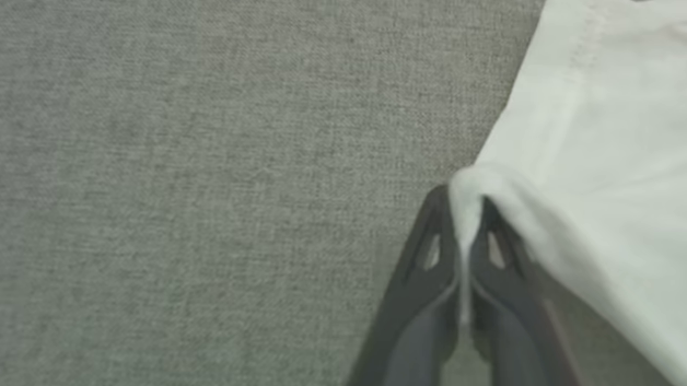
The real-world distance between pixel (x=165, y=148) and pixel (x=286, y=148) is approximately 1.1 inches.
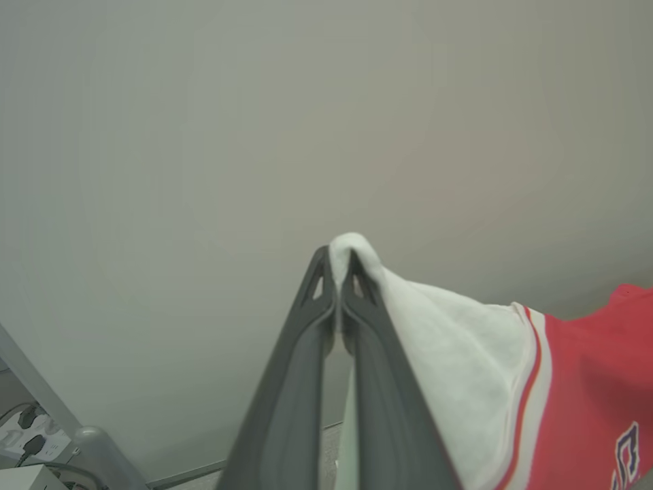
The real-world distance between pixel (x=598, y=291) and pixel (x=168, y=77) is approximately 26.8 inches.
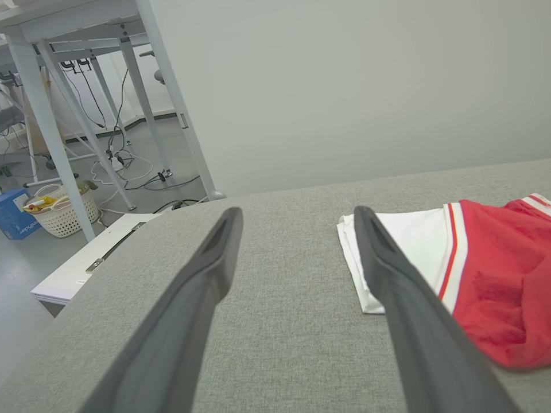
The real-world distance between pixel (x=294, y=246) and pixel (x=126, y=89) is approximately 115.8 inches.
